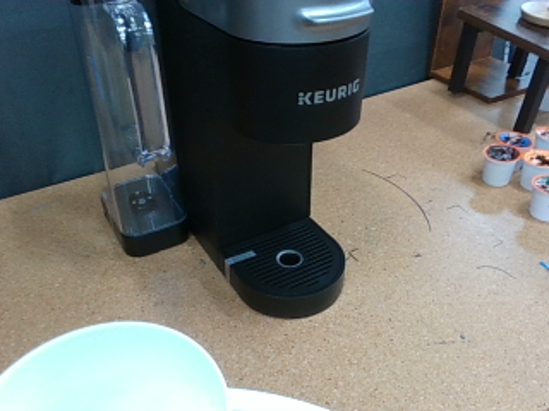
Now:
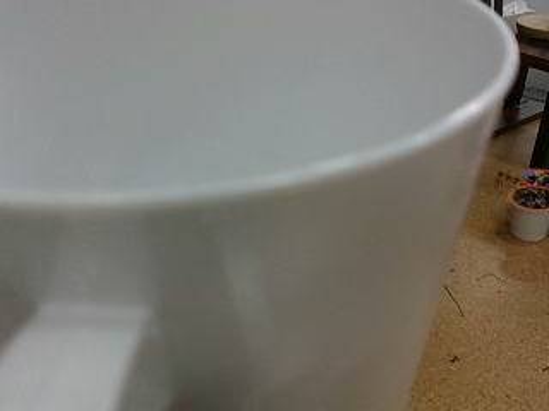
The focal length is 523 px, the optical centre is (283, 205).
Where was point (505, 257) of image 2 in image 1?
[472, 195]
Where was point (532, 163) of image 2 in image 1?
[516, 127]
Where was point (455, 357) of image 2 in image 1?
[418, 254]
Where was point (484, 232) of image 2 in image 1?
[462, 176]
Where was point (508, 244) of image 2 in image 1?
[478, 186]
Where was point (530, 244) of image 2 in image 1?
[495, 188]
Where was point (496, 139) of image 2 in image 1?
[493, 105]
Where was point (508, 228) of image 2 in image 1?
[481, 175]
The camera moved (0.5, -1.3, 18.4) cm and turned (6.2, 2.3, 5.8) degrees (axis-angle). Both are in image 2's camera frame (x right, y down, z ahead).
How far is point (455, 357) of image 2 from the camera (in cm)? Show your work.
Same point in image 1: (418, 254)
Lens distortion: small
Corrected for the turn = (418, 254) rotated by (-6.2, -2.3, -5.8) degrees = (405, 298)
Parallax in y = 298 - 357 = -59 px
Pixels from centre = 298 - 205 = 93 px
Depth = (focal length * move down - pixels from centre * move ahead) / parallax = (523 * (-1.3) - 93 * 18.4) / (-59) = (-679.9 - 1711.2) / (-59) = -2391.1 / (-59) = 40.5 cm
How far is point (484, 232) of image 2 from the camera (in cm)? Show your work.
Same point in image 1: (462, 176)
Lens distortion: small
Corrected for the turn = (462, 176) rotated by (-6.2, -2.3, -5.8) degrees = (438, 216)
Parallax in x = 438 - 484 = -46 px
Pixels from centre = 438 - 283 = 155 px
Depth = (focal length * move right - pixels from centre * move ahead) / parallax = (523 * 0.5 - 155 * 18.4) / (-46) = (261.5 - 2852) / (-46) = -2590.5 / (-46) = 56.3 cm
